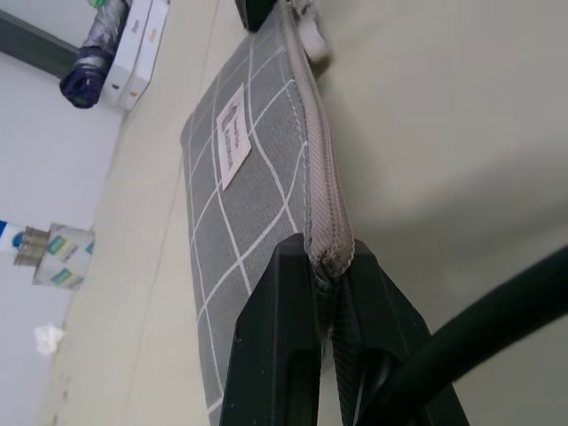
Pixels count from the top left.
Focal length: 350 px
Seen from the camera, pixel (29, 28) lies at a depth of 78.0 centimetres.
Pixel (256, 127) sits 15.9 centimetres from the camera.
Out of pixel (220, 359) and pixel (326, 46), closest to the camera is pixel (220, 359).
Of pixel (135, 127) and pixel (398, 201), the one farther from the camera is pixel (135, 127).
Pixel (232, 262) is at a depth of 14.7 centimetres.
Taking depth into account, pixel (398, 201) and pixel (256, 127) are 7.7 centimetres apart.
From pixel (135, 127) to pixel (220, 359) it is 47.5 centimetres.
